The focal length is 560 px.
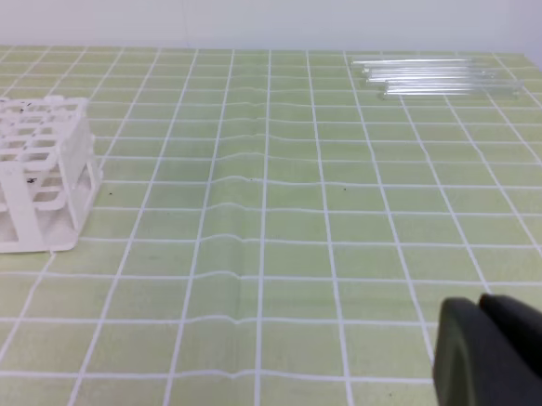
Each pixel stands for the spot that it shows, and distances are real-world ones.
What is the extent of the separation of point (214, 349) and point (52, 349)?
3.49 inches

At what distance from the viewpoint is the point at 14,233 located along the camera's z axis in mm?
382

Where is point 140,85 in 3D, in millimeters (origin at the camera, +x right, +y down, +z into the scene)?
(-146, -133, 640)

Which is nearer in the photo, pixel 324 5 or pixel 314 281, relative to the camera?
pixel 314 281

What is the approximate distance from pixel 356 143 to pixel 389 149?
0.031m

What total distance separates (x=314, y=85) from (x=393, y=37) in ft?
0.563

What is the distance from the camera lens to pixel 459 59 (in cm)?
72.1

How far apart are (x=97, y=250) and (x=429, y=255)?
22.5 cm

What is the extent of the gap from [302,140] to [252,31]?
11.00 inches

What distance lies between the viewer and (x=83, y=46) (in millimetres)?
744

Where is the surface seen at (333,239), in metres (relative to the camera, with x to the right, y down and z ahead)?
(0.044, 0.026, 0.398)

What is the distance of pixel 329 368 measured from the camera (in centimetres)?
29.9

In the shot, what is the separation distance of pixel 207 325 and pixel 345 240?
12.3cm

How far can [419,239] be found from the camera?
0.399m

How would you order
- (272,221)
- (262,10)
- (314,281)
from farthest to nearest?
(262,10) → (272,221) → (314,281)

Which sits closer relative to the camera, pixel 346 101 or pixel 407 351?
pixel 407 351

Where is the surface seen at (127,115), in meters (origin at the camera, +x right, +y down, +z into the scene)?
(-0.144, -0.088, 0.570)

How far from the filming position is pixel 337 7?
0.730m

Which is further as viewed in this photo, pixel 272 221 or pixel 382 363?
pixel 272 221

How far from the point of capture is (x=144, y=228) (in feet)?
1.334

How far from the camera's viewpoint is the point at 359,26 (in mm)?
743

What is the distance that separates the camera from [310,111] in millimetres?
585

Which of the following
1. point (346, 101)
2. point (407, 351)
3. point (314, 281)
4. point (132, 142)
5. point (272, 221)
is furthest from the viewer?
point (346, 101)
